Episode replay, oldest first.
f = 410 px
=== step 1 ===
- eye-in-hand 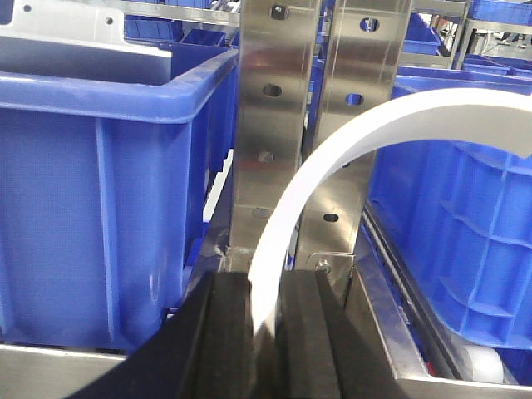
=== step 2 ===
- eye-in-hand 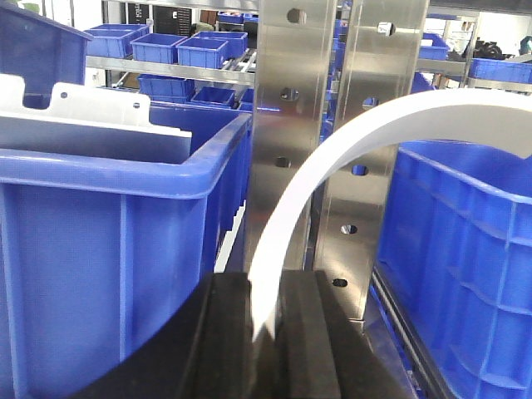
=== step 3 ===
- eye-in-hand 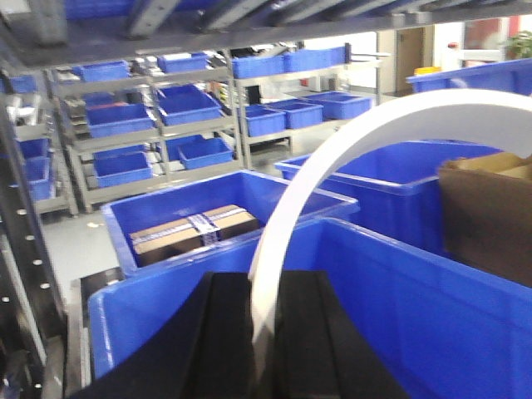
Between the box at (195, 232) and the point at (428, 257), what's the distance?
I get 556 mm.
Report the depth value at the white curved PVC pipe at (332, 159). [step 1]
It's 123 mm away.
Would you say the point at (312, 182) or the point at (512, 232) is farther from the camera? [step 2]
The point at (512, 232) is deeper.
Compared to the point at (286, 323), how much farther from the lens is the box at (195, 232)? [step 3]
It's 787 mm farther away.
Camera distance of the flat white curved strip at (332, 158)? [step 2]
Somewhere near 122 mm.
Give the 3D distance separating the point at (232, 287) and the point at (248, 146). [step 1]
I get 203 mm.
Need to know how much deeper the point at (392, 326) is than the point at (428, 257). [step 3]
The point at (392, 326) is farther by 69 mm.
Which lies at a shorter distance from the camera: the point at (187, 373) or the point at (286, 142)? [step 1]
It looks like the point at (187, 373) is nearer.
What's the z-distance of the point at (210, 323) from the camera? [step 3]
Depth: 92 mm.
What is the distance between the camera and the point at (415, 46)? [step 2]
Roughly 266 mm from the viewpoint.
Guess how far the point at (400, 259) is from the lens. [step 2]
Around 492 mm.
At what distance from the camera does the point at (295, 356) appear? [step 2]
78 mm.
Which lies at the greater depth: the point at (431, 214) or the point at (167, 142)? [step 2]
Looks like the point at (431, 214).
